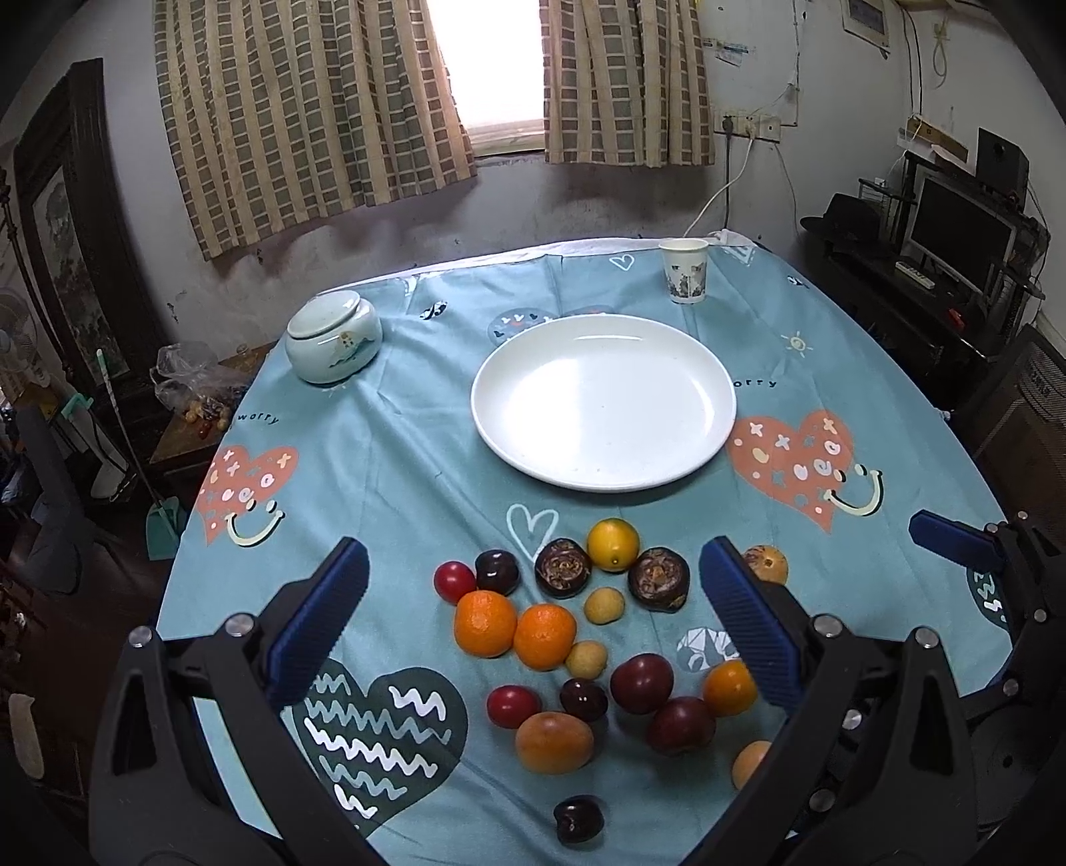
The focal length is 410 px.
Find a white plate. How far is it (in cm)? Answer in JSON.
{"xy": [605, 404], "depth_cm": 40.1}
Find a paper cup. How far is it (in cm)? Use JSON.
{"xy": [686, 254], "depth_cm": 48.0}
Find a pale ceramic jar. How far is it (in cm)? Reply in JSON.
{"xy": [334, 335], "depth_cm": 44.8}
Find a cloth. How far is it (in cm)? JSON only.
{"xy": [298, 109], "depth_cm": 66.7}
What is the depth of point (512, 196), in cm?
102.4
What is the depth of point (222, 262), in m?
0.98
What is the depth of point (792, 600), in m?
0.07
